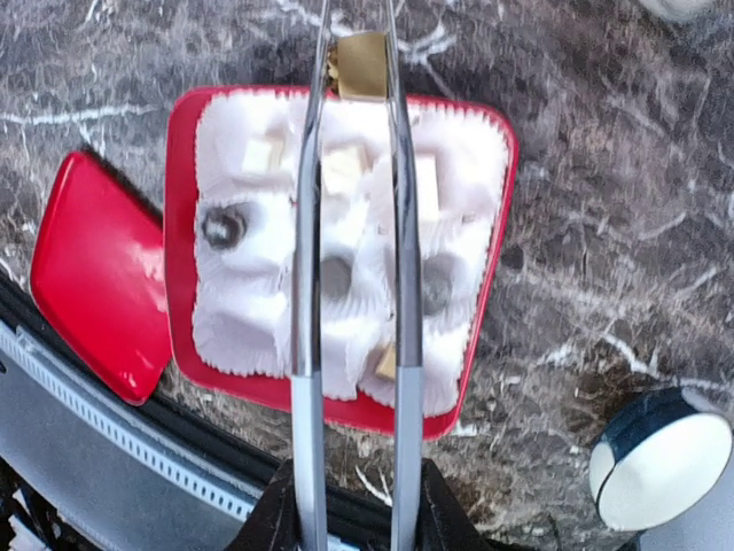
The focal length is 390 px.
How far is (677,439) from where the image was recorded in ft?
0.58

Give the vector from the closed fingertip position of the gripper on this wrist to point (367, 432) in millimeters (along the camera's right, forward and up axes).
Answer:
(8, 198, -70)

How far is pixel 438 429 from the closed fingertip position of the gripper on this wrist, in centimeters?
14.0

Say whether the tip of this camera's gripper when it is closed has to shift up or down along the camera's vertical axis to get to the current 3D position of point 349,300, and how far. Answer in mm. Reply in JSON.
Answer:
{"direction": "up", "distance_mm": 37}

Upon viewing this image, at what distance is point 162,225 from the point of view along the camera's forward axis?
273 millimetres

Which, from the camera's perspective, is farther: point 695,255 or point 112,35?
point 112,35

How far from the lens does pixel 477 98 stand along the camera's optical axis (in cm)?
20.8

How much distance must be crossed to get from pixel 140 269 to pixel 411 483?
292 millimetres

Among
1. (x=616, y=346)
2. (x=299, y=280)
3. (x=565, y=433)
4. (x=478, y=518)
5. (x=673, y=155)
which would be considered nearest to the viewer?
(x=299, y=280)

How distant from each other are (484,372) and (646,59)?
0.784ft

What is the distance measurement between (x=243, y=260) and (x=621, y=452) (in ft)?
0.93

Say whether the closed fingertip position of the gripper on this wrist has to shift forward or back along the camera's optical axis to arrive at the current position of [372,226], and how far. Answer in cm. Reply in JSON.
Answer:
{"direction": "forward", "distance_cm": 12.8}

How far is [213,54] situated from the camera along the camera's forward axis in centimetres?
23.0

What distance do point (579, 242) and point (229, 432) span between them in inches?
12.54

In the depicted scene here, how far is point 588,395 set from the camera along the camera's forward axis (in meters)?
0.25

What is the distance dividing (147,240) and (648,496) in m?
0.42

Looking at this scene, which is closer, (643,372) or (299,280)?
(299,280)

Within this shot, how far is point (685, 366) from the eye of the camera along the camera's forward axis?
8.81 inches

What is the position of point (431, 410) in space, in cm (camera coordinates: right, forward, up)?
(4.8, 23.7, -8.5)

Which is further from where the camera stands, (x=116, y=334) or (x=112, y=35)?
(x=116, y=334)

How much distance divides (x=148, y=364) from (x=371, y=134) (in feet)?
0.90

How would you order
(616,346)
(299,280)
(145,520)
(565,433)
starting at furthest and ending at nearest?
(145,520), (565,433), (616,346), (299,280)

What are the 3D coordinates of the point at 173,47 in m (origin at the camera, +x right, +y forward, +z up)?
(-0.133, 0.233, 0.167)

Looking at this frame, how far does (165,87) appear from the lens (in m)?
0.24

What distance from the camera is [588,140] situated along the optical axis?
0.658ft

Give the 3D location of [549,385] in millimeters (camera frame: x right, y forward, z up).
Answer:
(138, 251, -78)

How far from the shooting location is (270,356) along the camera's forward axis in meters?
0.27
